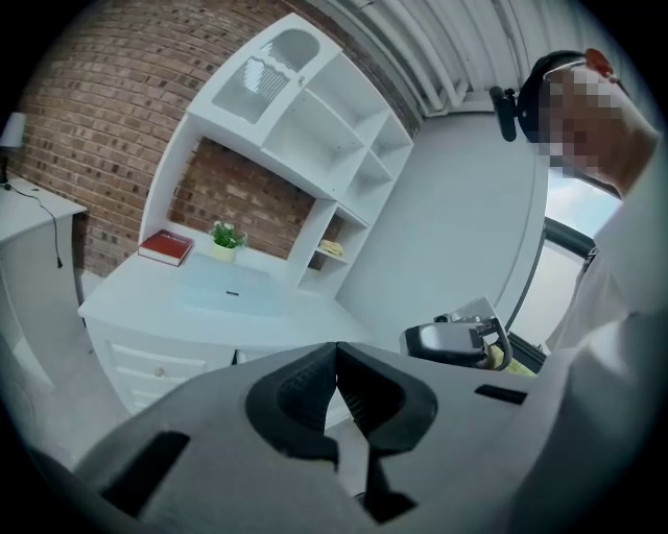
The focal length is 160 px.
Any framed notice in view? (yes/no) no
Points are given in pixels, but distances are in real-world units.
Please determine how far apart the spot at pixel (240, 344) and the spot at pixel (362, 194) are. 105.2 centimeters
